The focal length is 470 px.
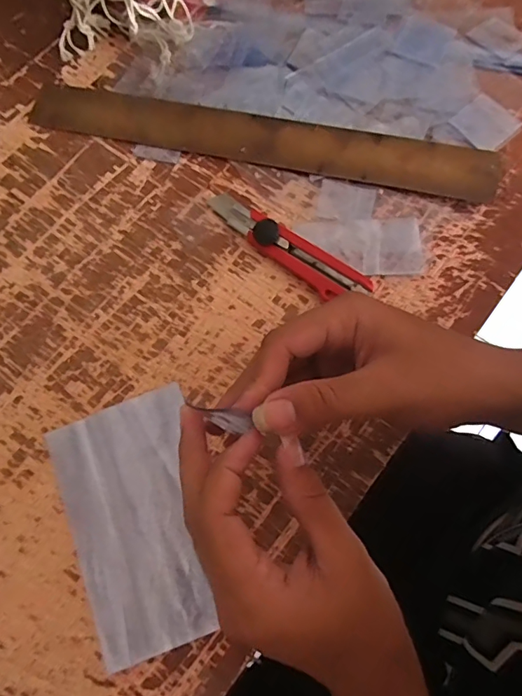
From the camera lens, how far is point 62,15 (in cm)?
51.5

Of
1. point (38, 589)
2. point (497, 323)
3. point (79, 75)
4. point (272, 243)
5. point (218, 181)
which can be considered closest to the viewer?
point (38, 589)

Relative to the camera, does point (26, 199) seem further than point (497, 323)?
No

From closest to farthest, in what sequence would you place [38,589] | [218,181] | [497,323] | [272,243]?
1. [38,589]
2. [272,243]
3. [218,181]
4. [497,323]

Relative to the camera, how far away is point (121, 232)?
41.8cm

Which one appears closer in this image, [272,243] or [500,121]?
[272,243]

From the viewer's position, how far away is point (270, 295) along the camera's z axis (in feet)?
1.277

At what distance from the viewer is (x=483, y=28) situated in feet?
1.534

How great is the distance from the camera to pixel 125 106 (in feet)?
1.506

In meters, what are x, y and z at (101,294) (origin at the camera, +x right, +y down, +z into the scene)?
(-0.135, -0.045, 0.397)

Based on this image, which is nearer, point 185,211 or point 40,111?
point 185,211

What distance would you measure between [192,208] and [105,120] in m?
0.137

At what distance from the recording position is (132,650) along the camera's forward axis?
301mm

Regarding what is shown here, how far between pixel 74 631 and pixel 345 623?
0.201 m

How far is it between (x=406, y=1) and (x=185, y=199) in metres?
0.307

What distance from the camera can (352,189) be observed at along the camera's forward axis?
1.373 ft

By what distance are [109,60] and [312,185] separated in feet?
0.864

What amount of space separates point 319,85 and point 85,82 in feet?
0.775

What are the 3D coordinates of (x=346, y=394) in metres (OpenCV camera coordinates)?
(0.042, 0.023, 0.231)

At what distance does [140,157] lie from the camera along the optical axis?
1.457 ft

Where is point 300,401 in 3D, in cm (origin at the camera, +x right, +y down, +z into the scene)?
(2.0, 2.7, 23.3)

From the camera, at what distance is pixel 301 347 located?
25.2 cm

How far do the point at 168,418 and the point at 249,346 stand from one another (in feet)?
0.277
